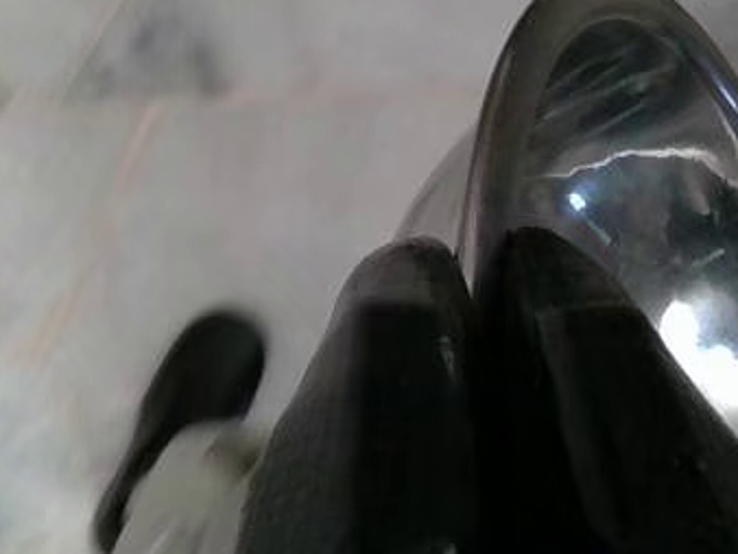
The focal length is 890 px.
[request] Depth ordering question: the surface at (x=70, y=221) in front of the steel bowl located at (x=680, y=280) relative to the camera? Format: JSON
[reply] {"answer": false}
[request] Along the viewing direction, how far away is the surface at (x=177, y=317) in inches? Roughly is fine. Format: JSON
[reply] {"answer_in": 25}
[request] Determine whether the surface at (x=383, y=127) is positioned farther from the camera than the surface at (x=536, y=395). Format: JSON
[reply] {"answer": true}
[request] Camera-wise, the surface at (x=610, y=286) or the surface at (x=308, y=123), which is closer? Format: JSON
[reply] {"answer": "surface at (x=610, y=286)"}
